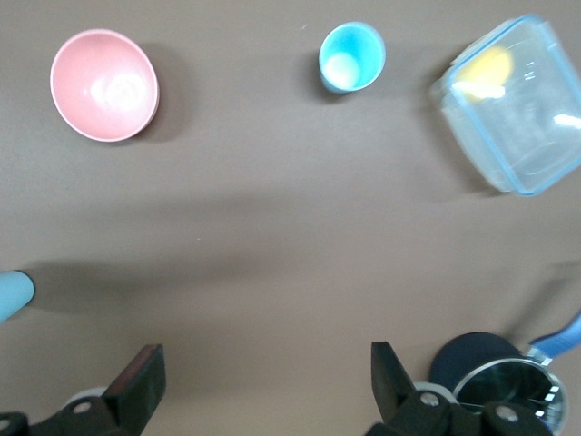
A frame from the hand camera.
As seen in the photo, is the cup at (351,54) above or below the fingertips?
Above
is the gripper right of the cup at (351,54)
Nope
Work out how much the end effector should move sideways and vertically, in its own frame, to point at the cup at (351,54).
Right: 96 mm, up: 249 mm
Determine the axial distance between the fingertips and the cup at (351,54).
Roughly 349 mm
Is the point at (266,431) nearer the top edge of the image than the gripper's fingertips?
Nope
